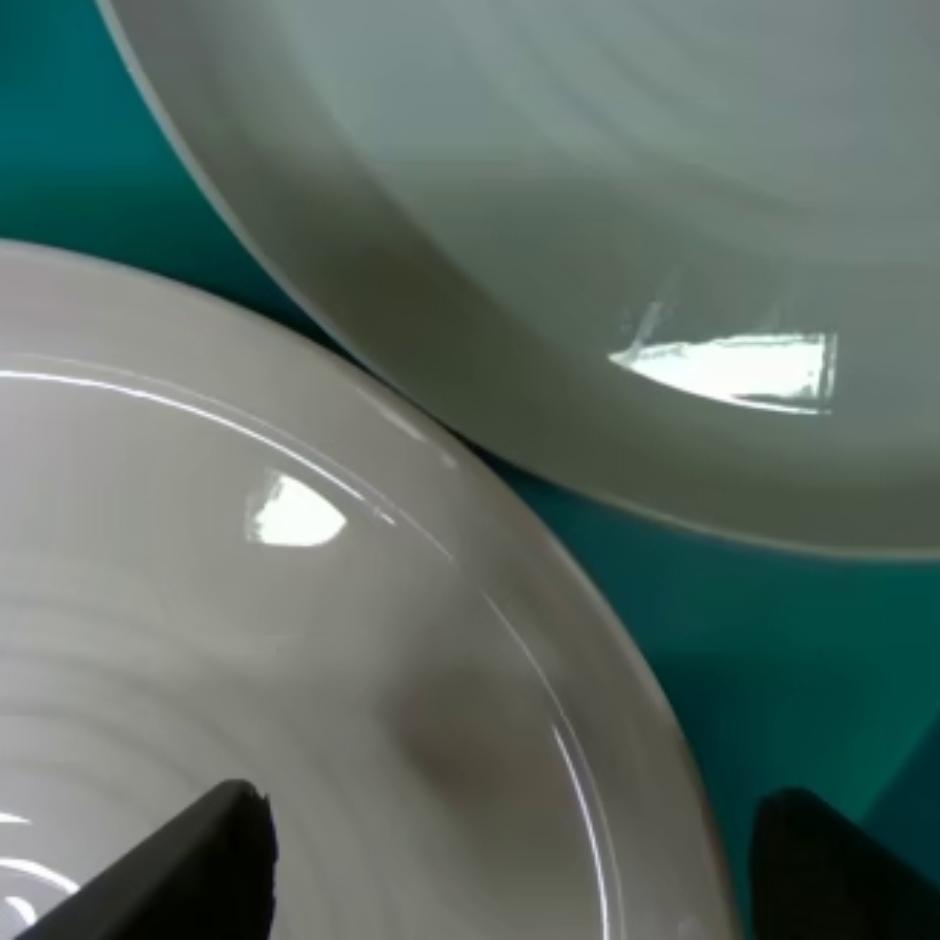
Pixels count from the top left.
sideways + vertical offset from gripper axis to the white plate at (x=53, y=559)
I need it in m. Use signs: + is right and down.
-0.056, -0.017
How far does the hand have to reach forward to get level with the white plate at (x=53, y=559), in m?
0.028
